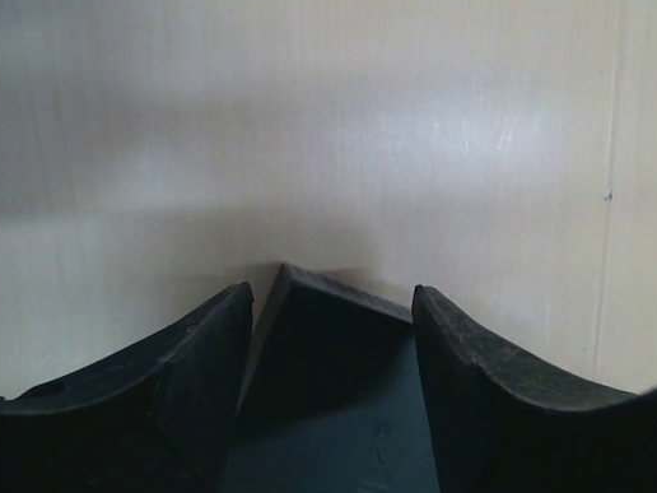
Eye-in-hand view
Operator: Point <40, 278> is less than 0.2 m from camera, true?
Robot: yes
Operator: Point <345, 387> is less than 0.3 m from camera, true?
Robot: yes
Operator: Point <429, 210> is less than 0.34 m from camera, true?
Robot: yes
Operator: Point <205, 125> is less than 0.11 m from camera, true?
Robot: no
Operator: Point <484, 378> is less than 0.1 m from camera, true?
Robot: yes
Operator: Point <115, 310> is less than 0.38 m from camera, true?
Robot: yes
